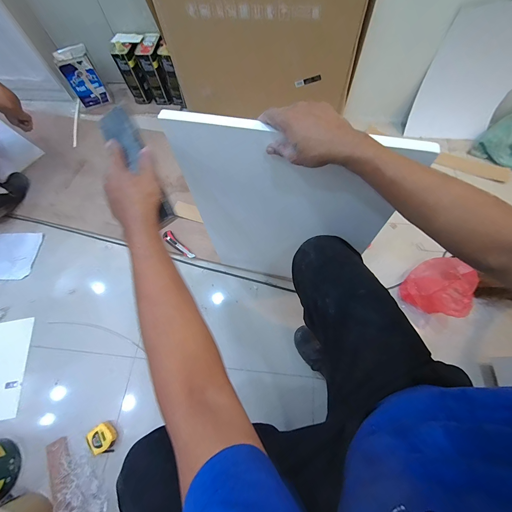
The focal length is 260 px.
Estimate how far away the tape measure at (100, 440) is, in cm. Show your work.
Endpoints: (86, 443), (118, 432)
Physical span ≈ 9.9 cm
Apparent span = sqrt((118 - 86)^2 + (443 - 432)^2) = 34 px
Depth = focal length * physical span / apparent span = 260 * 9.9 / 34 = 75.7 cm
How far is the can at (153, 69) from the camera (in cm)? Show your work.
Endpoints: (146, 34), (159, 105)
Physical span ≈ 37.0 cm
Apparent span = sqrt((159 - 146)^2 + (105 - 34)^2) = 72 px
Depth = focal length * physical span / apparent span = 260 * 37.0 / 72 = 133.6 cm
